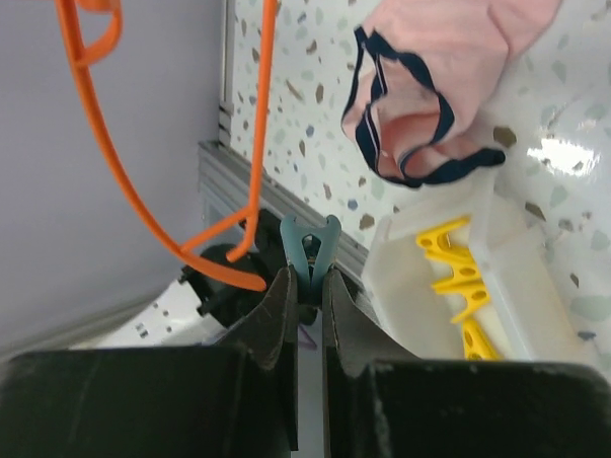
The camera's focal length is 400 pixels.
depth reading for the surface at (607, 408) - 0.030m
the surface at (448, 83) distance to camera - 0.271m
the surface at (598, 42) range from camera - 0.233m
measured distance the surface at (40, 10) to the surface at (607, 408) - 0.608m
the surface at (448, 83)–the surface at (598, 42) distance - 0.087m
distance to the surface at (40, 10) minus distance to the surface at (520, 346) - 0.226m
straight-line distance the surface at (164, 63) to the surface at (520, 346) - 0.570m
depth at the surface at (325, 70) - 0.415m
